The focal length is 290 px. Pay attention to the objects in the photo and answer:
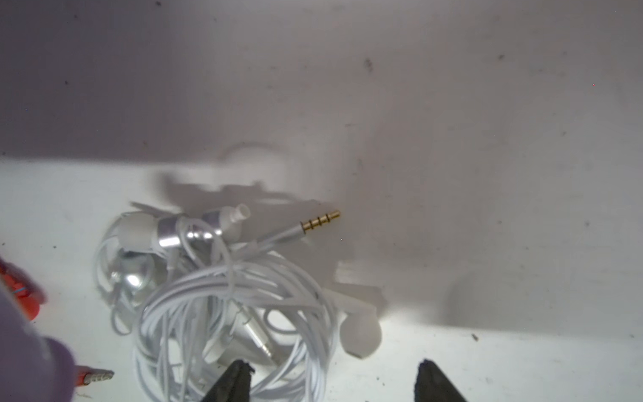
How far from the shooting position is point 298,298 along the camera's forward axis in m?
0.10

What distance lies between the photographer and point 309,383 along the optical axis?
0.11 m

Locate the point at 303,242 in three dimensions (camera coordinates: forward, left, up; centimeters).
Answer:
(10.8, 0.7, -1.5)

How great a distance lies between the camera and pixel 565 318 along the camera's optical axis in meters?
0.10

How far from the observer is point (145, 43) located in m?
0.10

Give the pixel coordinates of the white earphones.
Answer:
(235, 296)

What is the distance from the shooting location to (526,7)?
0.251 feet

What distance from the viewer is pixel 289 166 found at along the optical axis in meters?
0.10

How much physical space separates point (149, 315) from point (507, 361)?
136 mm

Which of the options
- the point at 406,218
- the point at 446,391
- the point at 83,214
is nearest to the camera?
the point at 446,391

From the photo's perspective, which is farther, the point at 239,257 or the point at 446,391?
the point at 239,257

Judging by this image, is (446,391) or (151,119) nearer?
(446,391)

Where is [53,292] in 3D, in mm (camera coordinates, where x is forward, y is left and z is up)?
(139, 129, -41)

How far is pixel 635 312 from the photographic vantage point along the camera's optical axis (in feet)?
0.30

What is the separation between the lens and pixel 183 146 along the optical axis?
0.10 meters

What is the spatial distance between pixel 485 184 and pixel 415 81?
3.7cm

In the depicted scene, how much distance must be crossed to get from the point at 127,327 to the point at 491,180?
6.55 inches

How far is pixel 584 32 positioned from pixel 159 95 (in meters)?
0.13
